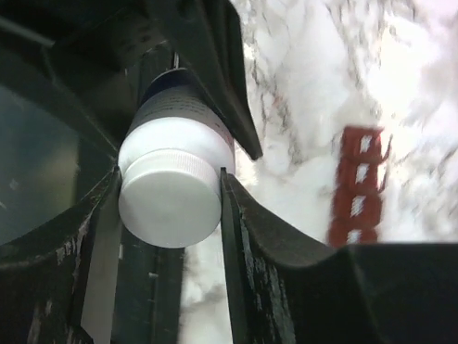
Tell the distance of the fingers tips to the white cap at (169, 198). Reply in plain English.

Straight-line range from the fingertips to the white cap at (169, 198): 18mm.

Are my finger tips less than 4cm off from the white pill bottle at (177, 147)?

yes

